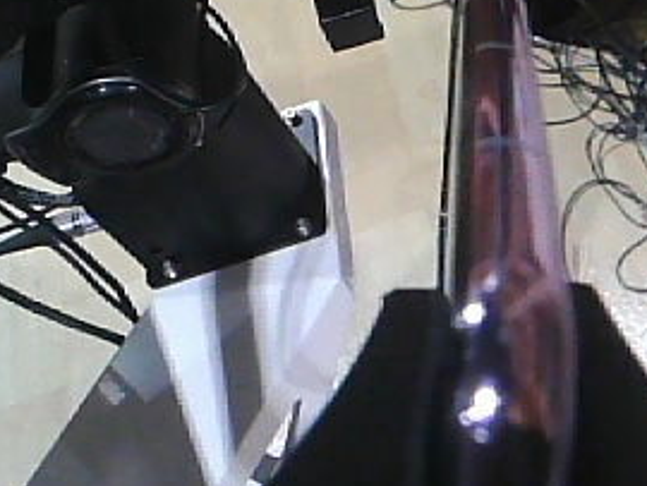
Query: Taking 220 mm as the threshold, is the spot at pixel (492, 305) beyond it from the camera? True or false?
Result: False.
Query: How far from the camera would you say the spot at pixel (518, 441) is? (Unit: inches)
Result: Looks like 3.6 in.
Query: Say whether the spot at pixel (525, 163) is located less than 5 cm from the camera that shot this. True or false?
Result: False.
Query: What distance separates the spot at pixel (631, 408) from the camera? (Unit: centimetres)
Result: Depth: 9.2 cm.
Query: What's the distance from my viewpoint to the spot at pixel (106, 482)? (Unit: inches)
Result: Roughly 24.3 in from the viewpoint.
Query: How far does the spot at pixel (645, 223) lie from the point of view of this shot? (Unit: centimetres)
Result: The depth is 136.9 cm.
